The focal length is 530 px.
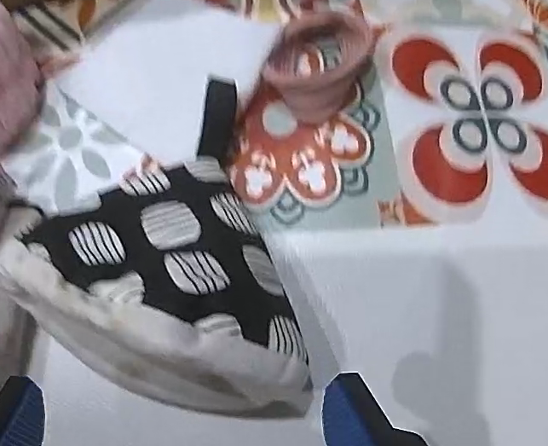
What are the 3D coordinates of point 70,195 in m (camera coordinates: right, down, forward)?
(-0.082, -0.012, 0.203)

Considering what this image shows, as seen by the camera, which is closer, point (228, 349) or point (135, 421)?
point (228, 349)

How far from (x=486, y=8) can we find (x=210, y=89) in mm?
151

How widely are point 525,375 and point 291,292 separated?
96 mm

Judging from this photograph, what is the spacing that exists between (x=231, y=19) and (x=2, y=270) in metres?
0.149

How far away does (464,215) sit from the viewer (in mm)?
198

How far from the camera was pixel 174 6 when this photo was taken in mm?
234

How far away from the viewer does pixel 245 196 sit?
0.202 metres

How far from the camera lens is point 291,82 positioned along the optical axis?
0.196 m

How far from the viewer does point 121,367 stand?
163 mm

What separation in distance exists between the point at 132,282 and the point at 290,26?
13.0 cm

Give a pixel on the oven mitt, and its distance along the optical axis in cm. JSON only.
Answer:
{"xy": [175, 288], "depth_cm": 13.9}

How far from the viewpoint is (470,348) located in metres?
0.181

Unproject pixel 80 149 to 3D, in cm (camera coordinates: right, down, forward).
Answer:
(-8.1, -3.2, 21.0)

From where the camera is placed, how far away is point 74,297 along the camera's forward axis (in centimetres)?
13.4

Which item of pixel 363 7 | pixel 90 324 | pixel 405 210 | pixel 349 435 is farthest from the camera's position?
pixel 363 7

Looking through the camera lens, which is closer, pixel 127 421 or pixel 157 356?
pixel 157 356

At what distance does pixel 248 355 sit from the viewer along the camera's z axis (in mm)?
138
